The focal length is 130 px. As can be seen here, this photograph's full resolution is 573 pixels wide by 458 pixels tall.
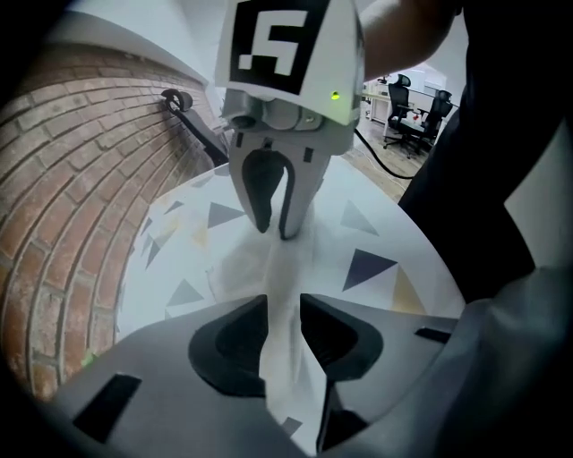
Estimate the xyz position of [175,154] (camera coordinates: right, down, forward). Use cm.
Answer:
(-59.8, -41.9, 57.2)

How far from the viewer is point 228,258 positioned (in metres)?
0.188

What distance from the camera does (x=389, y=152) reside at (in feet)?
5.192

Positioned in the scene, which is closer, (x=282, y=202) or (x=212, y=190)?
(x=282, y=202)

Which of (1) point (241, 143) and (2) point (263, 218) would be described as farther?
(2) point (263, 218)

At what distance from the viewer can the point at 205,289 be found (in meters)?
0.166

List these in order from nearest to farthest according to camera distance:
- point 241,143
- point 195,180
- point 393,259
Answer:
1. point 241,143
2. point 393,259
3. point 195,180

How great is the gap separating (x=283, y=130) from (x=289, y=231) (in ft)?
0.313

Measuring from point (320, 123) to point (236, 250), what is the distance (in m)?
0.183

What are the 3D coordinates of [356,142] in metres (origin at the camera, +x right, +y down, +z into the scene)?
(1.204, -1.437, 1.837)

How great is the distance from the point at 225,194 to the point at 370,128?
3.575 m

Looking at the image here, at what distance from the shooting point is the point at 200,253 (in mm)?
203

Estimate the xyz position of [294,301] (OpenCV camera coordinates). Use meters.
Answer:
(0.012, 0.083, 0.146)

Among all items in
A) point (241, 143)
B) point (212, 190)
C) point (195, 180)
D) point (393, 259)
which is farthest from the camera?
point (195, 180)

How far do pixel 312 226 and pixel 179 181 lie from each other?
732 mm

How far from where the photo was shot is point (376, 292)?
0.128m

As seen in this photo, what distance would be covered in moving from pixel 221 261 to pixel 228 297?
0.056 metres

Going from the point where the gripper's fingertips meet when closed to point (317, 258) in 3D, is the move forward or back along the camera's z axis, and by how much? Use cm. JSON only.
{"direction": "forward", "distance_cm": 5.5}

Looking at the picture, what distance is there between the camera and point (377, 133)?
80.32 inches

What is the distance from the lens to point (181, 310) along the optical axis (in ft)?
0.494

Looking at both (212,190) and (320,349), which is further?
(212,190)

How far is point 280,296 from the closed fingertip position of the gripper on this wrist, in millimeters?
49

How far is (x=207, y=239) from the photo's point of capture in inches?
8.61

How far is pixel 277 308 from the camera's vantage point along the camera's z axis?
0.469 ft

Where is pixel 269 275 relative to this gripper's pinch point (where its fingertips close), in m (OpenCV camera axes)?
(-0.025, 0.004, 0.053)

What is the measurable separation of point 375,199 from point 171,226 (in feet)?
1.402

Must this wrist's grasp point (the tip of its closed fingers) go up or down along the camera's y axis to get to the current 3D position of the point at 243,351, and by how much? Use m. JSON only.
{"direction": "down", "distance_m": 0.024}
